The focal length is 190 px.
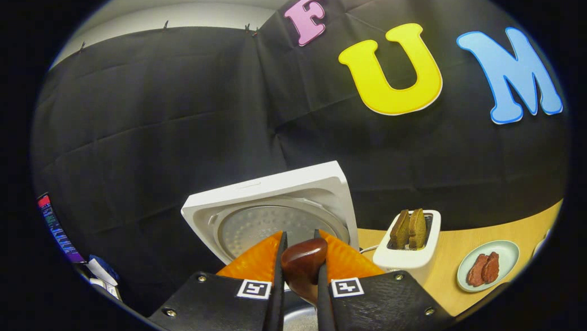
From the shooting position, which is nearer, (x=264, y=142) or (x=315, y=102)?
(x=315, y=102)

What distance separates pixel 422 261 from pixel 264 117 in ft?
2.92

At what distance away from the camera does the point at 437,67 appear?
0.30m

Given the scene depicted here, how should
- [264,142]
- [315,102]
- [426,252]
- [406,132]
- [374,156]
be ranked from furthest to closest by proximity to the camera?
1. [264,142]
2. [315,102]
3. [374,156]
4. [406,132]
5. [426,252]

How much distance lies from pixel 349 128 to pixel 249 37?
0.95 meters

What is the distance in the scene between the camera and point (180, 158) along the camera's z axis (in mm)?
691

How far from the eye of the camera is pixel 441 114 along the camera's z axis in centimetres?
34.9

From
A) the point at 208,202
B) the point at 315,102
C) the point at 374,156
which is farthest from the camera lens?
the point at 315,102

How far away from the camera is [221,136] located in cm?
76.5

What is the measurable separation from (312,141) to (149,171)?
80.9cm

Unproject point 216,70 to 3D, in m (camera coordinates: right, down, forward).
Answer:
(-0.403, -0.543, 0.749)

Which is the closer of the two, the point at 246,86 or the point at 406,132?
the point at 406,132

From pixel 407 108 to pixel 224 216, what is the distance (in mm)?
526

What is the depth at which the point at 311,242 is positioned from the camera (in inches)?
4.15

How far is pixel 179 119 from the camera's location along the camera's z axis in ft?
2.19

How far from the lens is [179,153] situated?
2.268 ft

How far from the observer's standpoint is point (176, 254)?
2.399ft

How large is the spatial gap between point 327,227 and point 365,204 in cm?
48.9

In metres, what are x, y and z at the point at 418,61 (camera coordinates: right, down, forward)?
(0.350, -0.324, 0.334)

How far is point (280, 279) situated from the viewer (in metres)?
0.08

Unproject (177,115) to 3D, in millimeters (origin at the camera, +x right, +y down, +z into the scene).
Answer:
(-525, -242, 663)

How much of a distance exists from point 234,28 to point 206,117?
778 millimetres

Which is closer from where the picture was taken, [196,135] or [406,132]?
[406,132]
